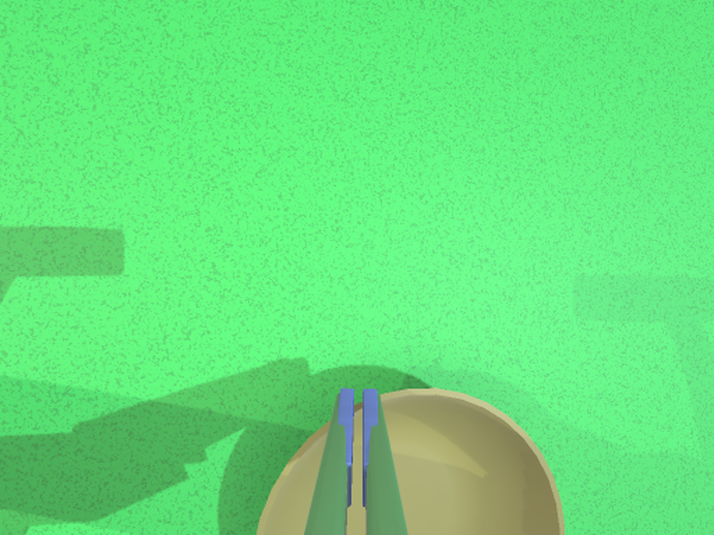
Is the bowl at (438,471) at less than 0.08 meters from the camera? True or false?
False
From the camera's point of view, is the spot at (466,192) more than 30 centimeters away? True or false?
False
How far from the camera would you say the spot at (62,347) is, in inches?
6.3 inches
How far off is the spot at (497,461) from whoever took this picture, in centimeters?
17.1 centimeters
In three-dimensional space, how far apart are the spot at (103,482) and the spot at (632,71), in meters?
0.414 meters
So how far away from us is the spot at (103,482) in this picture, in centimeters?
16.0 centimeters
